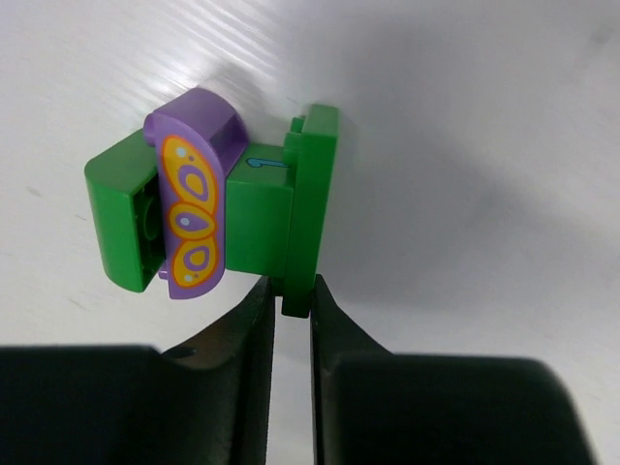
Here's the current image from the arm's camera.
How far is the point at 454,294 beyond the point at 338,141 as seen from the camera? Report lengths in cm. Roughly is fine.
3
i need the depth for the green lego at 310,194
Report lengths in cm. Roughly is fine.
11
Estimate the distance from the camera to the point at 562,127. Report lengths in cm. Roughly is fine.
12
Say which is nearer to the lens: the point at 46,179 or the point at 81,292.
point at 46,179
